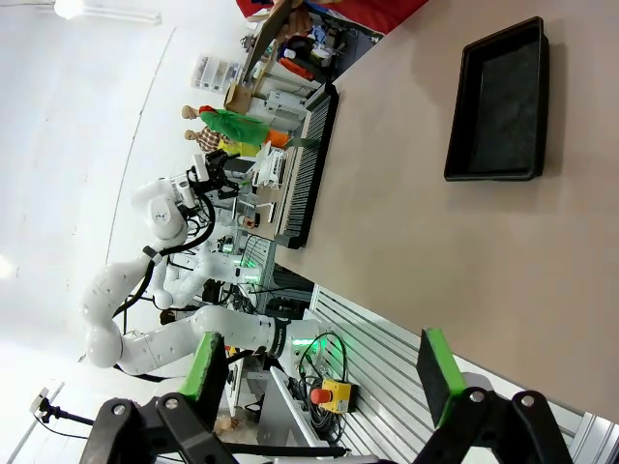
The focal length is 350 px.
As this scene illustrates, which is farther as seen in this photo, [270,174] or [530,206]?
[270,174]

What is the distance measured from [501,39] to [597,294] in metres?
0.30

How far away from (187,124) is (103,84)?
1546 mm

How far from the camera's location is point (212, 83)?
488.3 cm

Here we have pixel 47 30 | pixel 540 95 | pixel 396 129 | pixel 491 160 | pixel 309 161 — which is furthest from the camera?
pixel 47 30

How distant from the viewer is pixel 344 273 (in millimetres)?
679

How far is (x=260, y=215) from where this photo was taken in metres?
2.57

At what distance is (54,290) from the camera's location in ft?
14.50

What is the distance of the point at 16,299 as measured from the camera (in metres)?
4.13

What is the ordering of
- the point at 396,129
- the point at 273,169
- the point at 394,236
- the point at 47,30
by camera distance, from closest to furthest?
the point at 394,236, the point at 396,129, the point at 273,169, the point at 47,30

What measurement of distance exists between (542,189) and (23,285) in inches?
245.95

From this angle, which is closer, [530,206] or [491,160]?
[530,206]

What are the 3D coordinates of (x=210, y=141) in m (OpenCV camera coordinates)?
(-1.500, -1.457, 4.891)

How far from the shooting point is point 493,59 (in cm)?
35.6

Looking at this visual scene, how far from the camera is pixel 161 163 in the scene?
4837mm

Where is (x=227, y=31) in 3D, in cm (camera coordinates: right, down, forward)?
(-133.5, -332.8, 477.0)

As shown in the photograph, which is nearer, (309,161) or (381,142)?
(381,142)

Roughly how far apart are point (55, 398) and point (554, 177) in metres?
4.32

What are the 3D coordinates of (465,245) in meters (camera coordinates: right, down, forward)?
(0.180, 0.006, 0.379)

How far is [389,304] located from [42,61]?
20.421 feet

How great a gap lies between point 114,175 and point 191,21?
270.6cm

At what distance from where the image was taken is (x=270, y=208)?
7.494 ft

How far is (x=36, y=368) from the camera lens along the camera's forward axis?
3099mm
